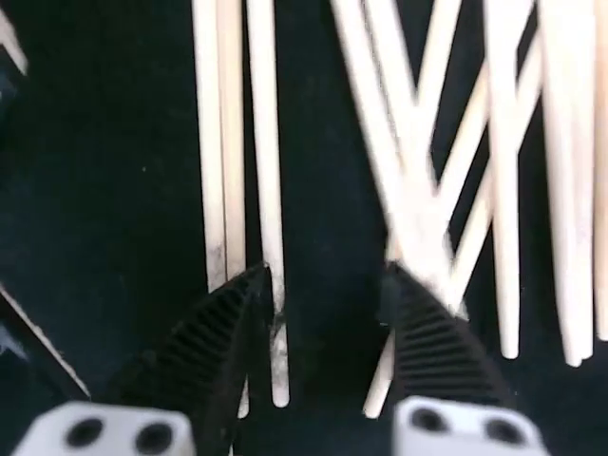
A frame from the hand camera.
**Question:** Could you estimate how far the sticks at (267,142) is from the camera? Reply in plain English.
**Answer:** Its depth is about 4 inches.

**Question:** What's the distance to the surface at (44,123) from the camera position? Reply in plain English.
**Answer:** I'd estimate 4 inches.

**Question:** What is the depth value of the surface at (135,179)? Reply in plain English.
**Answer:** Somewhere near 5 inches.

**Question:** Checking: how far is the surface at (186,104) from the sticks at (267,142)? Reply in plain English.
**Answer:** Close to 1 inch.

**Question:** How far is the surface at (474,183) from me, looking through this camera? Reply in plain English.
**Answer:** Around 5 inches.

**Question:** The surface at (352,360) is how far from the camera? Reply in plain English.
**Answer:** 6 inches, roughly.

**Question:** Is the distance from the camera to the surface at (150,271) greater than the distance to the surface at (260,84)?
**Answer:** Yep

**Question:** So how far away from us is the surface at (186,104) in this picture? Reply in plain English.
**Answer:** Approximately 4 inches.

